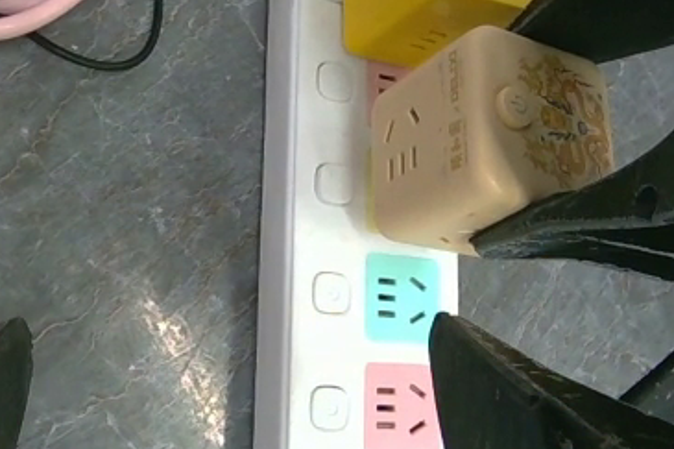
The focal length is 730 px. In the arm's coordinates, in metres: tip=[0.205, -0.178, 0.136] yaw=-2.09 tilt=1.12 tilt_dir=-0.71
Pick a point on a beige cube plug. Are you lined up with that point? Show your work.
Beige cube plug: pixel (495, 128)
Going straight down, the gripper lands at: (110, 363)
Gap right in the picture ≈ 0.088 m
Gap up in the picture ≈ 0.063 m
Picture right, in the arm's axes = (cos(yaw), sin(yaw)) = (cos(-2.09), sin(-2.09)) = (-0.496, -0.868)
Picture up, in the arm's axes = (-sin(yaw), cos(yaw)) = (0.868, -0.496)
Move = gap right × picture right + gap up × picture up = 0.088 × (-0.496, -0.868) + 0.063 × (0.868, -0.496) = (0.011, -0.108) m
Goal = tip + move = (0.205, -0.178) + (0.011, -0.108) = (0.216, -0.286) m
Distance to move = √(0.011² + (-0.108)²) = 0.109 m
Lined up (within 0.02 m)? 0.109 ≥ 0.02, so no
